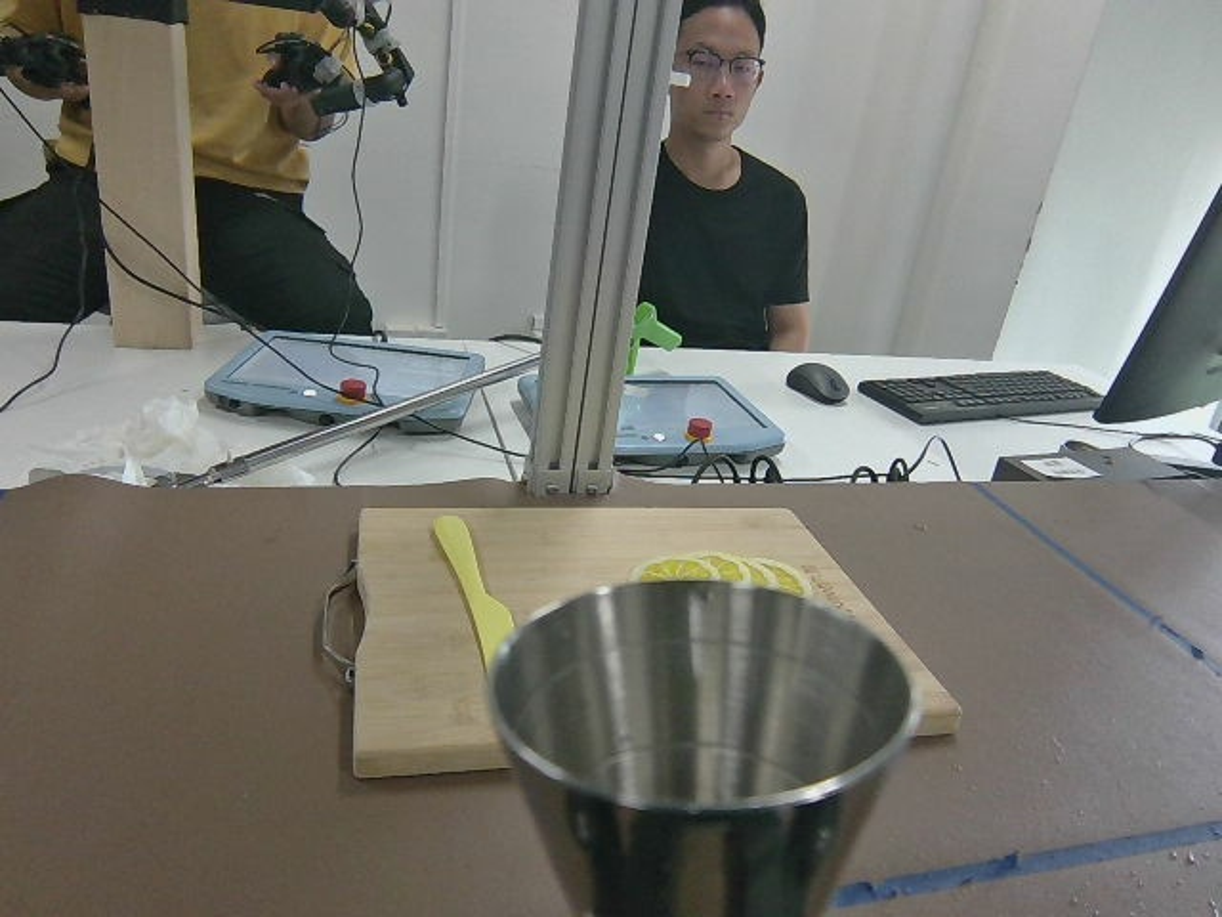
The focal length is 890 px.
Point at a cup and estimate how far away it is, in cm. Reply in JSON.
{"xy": [701, 734], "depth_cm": 14.1}
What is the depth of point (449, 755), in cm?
42.2
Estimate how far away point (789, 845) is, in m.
0.094
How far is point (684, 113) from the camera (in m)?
1.578
